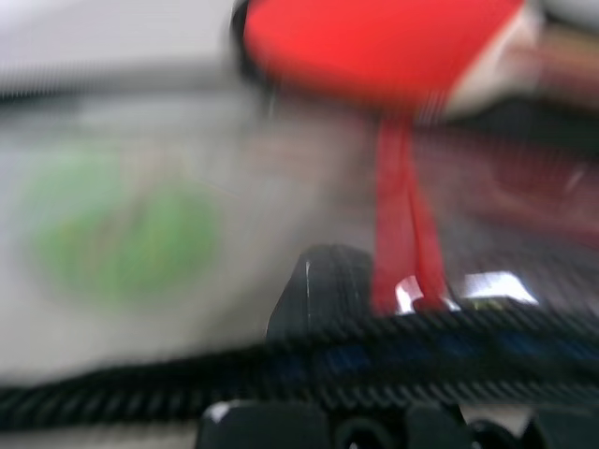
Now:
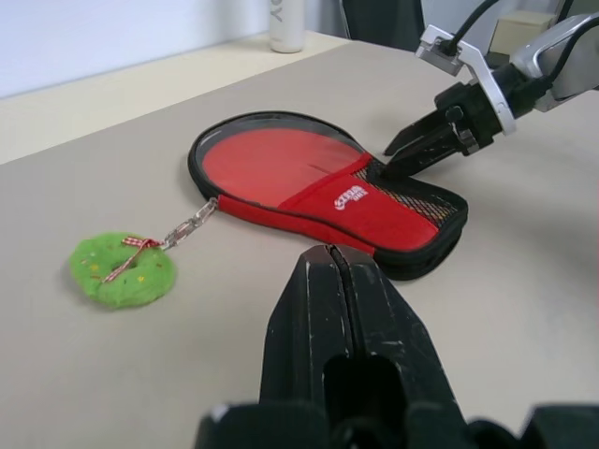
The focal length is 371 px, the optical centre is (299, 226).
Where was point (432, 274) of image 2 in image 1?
out of view
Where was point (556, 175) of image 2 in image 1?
out of view
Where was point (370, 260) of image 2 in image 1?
on the gripper
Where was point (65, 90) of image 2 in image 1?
out of view
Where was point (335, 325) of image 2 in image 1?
on the gripper
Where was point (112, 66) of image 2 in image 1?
out of view
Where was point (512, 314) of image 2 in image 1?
out of view
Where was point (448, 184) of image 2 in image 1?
out of view
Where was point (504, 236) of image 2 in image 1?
out of view
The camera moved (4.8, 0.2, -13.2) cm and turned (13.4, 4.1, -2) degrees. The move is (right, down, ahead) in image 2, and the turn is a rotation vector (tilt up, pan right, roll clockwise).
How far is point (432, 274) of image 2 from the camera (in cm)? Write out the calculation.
In image 1: out of view, so can't triangulate
Estimated depth ≈ 27.2 cm
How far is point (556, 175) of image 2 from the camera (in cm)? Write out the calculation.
In image 1: out of view, so can't triangulate
Estimated depth ≈ 37.6 cm
